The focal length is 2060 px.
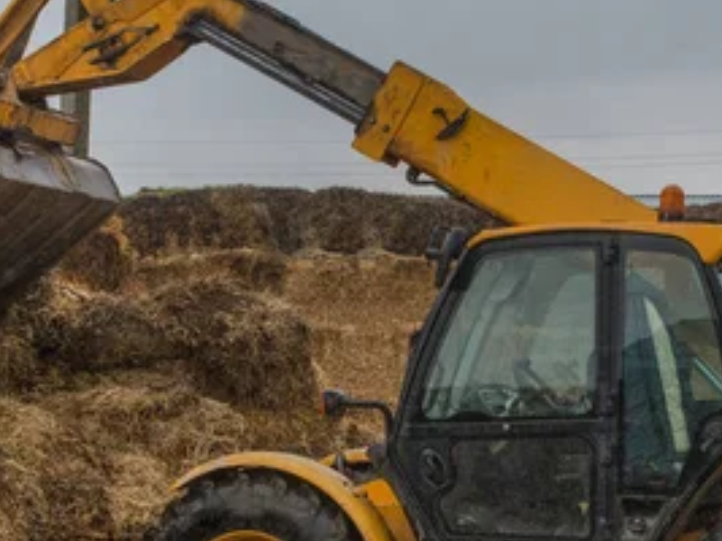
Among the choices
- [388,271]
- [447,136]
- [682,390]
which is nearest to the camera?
[682,390]

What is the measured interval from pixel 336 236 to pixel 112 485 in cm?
1275

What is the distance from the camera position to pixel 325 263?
20.8 metres

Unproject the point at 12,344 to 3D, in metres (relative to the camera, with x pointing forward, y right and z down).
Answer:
(10.51, -1.77, 0.38)

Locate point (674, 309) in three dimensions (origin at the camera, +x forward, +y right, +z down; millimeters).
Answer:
(7797, 1189, 148)

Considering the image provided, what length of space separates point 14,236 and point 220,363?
1.53 metres

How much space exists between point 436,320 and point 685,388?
1.02m

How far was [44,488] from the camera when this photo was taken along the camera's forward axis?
28.3ft

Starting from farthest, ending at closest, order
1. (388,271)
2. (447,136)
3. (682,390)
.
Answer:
1. (388,271)
2. (447,136)
3. (682,390)

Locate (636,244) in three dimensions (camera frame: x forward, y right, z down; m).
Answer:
(7.87, 1.05, -0.10)

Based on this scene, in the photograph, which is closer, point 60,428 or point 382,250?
point 60,428

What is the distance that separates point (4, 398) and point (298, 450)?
2098 mm

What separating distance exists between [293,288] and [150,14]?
11.1 m

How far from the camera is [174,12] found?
9629 millimetres

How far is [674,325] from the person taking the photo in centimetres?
778

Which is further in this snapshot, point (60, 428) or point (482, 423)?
point (60, 428)

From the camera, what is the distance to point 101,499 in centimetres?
878

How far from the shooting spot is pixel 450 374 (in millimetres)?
8051

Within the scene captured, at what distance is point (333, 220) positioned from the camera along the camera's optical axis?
71.6 feet

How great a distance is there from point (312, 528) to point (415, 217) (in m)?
14.1

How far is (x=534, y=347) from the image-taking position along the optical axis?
7.95 m

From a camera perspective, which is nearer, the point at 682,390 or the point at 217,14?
the point at 682,390

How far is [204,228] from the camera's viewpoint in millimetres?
21293
